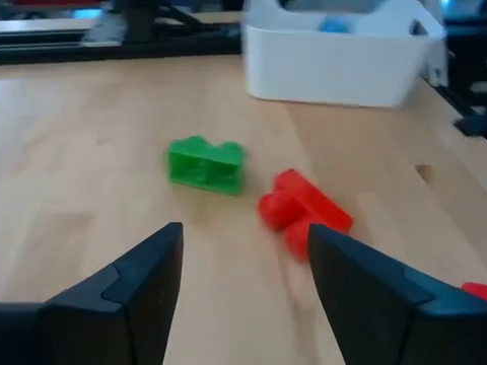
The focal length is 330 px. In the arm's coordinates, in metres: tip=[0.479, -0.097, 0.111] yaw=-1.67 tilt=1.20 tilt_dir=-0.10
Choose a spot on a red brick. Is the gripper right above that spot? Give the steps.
Red brick: at (304, 211)
Where the gripper would land: below the picture
Error right in the picture ≈ 0.049 m
Error up in the picture ≈ 0.090 m
Picture right, in the arm's axes = (cos(yaw), sin(yaw)) = (cos(-1.67), sin(-1.67)) = (-0.099, -0.995)
Picture up, in the arm's axes = (-sin(yaw), cos(yaw)) = (0.995, -0.099)
Move = error right × picture right + error up × picture up = 0.049 × (-0.099, -0.995) + 0.090 × (0.995, -0.099) = (0.085, -0.058) m
Target = tip + move = (0.479, -0.097) + (0.085, -0.058) = (0.564, -0.155) m
Length of the move = √(0.085² + (-0.058)²) = 0.103 m
Lined up (within 0.02 m)? 0.103 ≥ 0.02, so no
